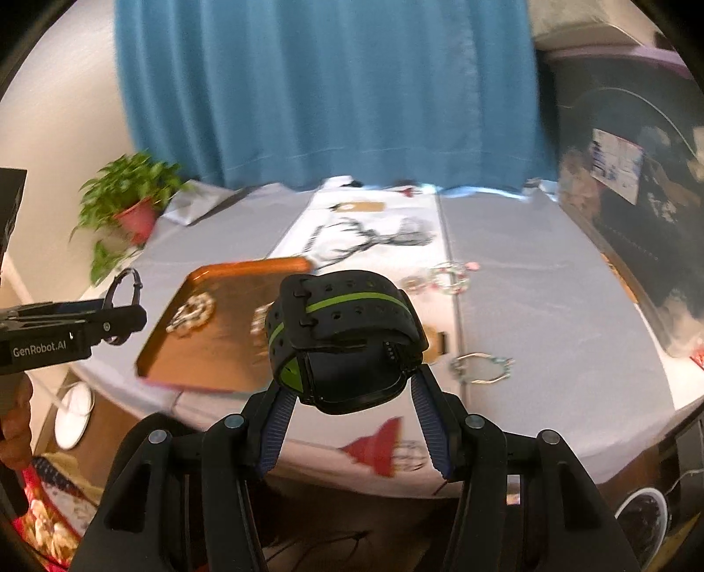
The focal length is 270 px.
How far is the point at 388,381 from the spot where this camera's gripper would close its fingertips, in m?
0.02

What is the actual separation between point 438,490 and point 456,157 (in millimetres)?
632

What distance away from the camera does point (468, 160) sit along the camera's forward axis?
1.778ft

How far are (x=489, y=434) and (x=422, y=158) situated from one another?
2.143 feet

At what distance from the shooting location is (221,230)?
61.7cm

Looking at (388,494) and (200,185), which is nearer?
(388,494)

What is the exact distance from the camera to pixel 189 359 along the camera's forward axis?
312mm

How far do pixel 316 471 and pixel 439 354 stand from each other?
176mm

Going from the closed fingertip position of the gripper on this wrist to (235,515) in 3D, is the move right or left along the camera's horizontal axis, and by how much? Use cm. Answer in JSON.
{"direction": "left", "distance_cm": 2.6}

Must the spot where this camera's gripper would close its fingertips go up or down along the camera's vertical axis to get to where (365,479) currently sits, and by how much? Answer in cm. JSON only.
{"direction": "down", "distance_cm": 12.7}

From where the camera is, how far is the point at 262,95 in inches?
22.33

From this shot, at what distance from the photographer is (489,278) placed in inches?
14.41

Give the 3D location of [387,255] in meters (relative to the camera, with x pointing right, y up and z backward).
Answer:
(0.056, 0.068, -0.435)

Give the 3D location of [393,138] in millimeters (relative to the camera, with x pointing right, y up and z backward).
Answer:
(98, 384, -569)

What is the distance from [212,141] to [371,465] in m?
0.90

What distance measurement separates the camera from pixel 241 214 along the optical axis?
67.4 centimetres

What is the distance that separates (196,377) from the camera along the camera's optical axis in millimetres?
289

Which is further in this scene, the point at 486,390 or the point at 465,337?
the point at 465,337

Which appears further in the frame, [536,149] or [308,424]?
[536,149]

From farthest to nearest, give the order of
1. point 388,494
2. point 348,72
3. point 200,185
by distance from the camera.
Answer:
1. point 200,185
2. point 348,72
3. point 388,494

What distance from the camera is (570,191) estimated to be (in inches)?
19.05

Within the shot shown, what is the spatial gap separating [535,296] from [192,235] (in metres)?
0.78

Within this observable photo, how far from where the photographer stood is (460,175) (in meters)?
0.57

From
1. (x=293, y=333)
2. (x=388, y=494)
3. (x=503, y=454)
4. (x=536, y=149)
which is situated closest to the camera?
(x=503, y=454)

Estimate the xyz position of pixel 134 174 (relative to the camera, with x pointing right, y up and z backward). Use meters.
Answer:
(-0.629, 0.354, -0.529)

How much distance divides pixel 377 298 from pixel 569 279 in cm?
42.4

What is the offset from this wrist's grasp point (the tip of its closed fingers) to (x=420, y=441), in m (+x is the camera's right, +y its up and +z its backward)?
(0.060, -0.092, -0.084)
